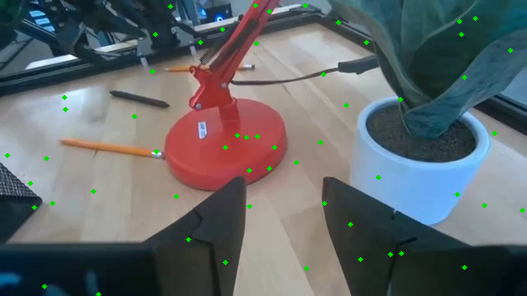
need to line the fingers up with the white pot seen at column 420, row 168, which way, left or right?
Right.
